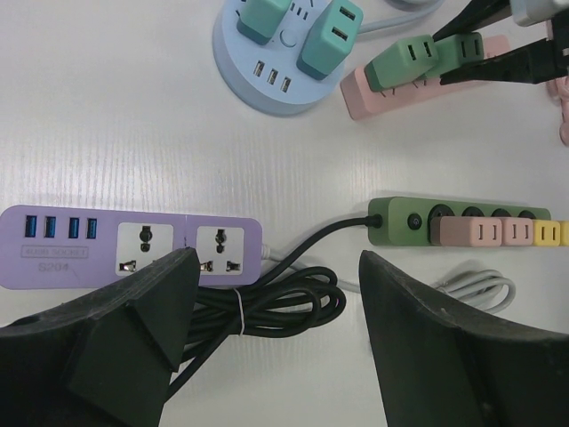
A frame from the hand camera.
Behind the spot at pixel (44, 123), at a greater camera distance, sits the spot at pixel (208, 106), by 4.6 cm.
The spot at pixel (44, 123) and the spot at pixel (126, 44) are 8.1 cm apart.
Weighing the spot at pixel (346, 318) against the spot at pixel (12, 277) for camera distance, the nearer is the spot at pixel (12, 277).
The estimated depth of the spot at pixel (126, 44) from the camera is 25.2 cm.
